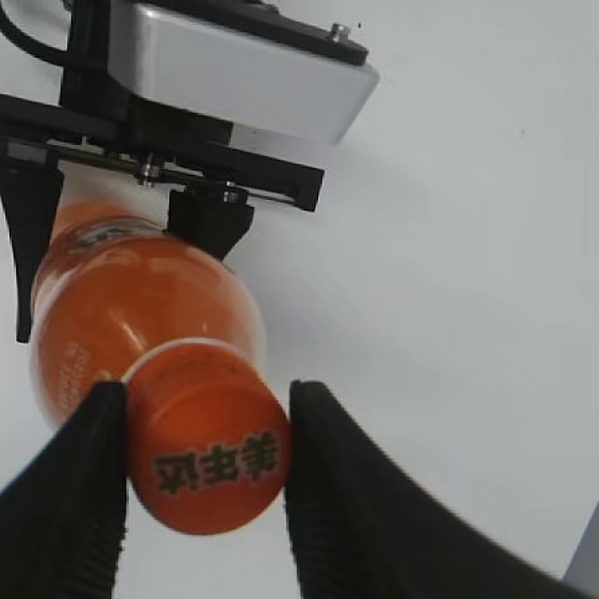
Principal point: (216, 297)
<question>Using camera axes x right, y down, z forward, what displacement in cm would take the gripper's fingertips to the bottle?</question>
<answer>(-1.7, -2.4, 2.3)</answer>
